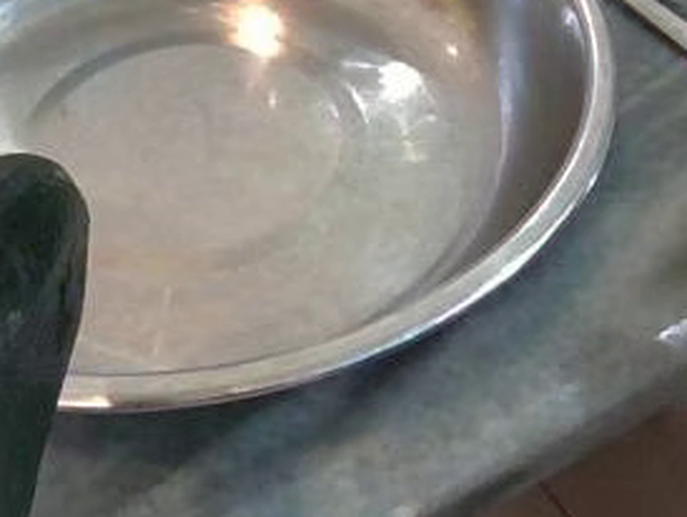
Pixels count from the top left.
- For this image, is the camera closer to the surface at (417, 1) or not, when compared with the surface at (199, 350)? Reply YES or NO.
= NO
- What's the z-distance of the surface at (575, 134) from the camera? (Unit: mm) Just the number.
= 173
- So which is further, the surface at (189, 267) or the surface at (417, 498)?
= surface at (189, 267)
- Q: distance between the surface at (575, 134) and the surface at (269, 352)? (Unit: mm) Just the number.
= 64
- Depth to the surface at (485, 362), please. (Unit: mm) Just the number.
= 175
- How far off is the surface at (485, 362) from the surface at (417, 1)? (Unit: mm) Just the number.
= 88
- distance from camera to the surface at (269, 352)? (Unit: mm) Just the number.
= 173
